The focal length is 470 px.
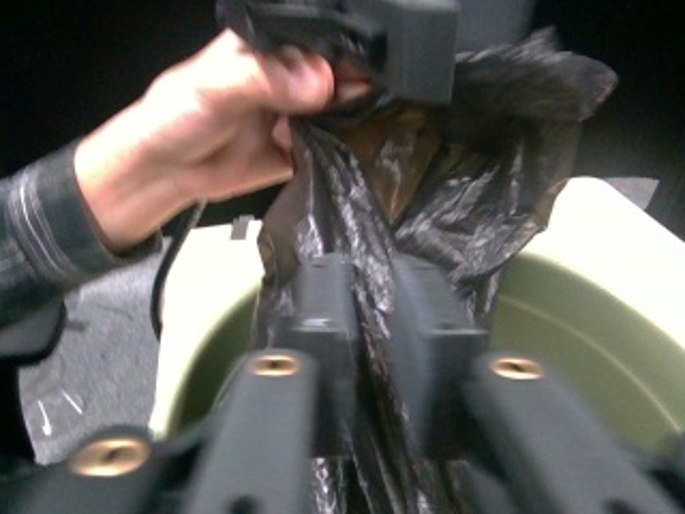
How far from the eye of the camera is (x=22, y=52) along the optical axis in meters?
0.976

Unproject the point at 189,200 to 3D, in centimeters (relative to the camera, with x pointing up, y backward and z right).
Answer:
(3.1, -25.0, -8.4)

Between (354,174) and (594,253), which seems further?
(594,253)

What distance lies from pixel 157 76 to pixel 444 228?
3.627 feet

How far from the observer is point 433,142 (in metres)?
0.172

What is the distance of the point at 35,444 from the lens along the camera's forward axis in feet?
3.547

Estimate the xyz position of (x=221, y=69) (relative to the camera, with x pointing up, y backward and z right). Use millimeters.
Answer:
(79, -195, -52)

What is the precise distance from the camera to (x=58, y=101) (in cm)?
105.7

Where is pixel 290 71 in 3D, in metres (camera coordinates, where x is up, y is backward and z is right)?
(0.071, -0.177, -0.020)

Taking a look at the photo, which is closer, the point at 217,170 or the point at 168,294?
the point at 217,170

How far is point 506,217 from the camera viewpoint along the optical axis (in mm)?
165

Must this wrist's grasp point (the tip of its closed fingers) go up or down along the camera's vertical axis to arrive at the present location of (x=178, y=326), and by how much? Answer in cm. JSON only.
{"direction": "down", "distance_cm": 6.4}

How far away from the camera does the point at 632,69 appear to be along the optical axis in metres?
1.246

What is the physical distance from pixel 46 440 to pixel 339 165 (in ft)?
4.144

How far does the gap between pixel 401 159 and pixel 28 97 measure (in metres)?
1.193

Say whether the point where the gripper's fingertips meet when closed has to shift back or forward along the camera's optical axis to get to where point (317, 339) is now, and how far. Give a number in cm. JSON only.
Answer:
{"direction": "back", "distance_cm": 3.9}

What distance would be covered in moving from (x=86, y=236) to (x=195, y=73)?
0.111 metres

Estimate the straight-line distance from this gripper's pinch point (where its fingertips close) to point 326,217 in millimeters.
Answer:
50

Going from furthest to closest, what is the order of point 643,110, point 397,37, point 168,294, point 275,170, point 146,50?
point 643,110, point 146,50, point 168,294, point 275,170, point 397,37

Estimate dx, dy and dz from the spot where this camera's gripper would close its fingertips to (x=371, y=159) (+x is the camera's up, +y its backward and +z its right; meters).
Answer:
(0.042, -0.058, 0.007)

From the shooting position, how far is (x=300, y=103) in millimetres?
182

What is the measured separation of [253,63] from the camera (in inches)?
7.26

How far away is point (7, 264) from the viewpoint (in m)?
0.257

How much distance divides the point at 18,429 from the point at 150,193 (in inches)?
17.99

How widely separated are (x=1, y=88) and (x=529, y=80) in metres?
1.241

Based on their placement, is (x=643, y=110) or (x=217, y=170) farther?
(x=643, y=110)

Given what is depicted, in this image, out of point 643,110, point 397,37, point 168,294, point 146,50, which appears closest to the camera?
point 397,37
